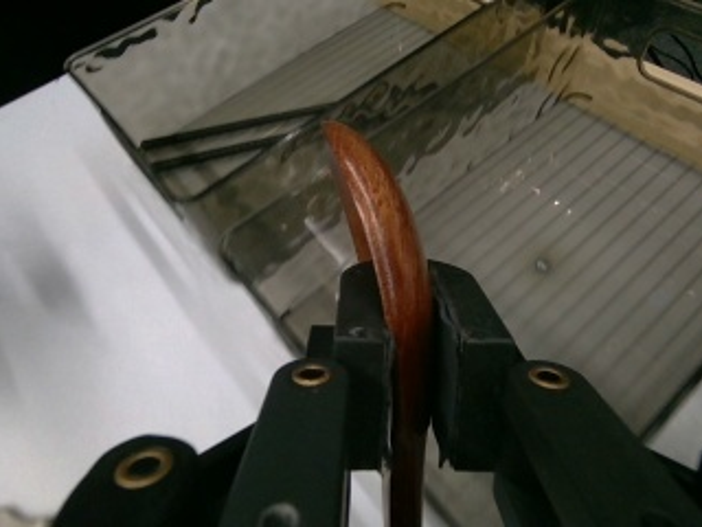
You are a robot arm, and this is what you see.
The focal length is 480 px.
| the wooden spoon located at 380,220 distance to camera | 0.087 m |
| camera depth of the spot at 23,119 | 0.389 m |
| the spot at 453,418 depth estimate | 0.075 m |
| the spot at 1,198 depth from viewpoint | 0.340 m |
| the spot at 558,192 depth value | 0.273 m |
